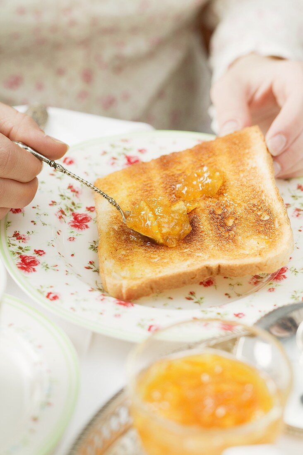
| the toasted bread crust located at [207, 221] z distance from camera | 0.415 metres |
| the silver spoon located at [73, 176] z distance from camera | 0.408 metres |
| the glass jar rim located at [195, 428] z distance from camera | 0.273 metres |
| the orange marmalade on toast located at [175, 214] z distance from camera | 0.403 metres |
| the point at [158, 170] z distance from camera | 0.461 metres |
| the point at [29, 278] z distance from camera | 0.367 metres |
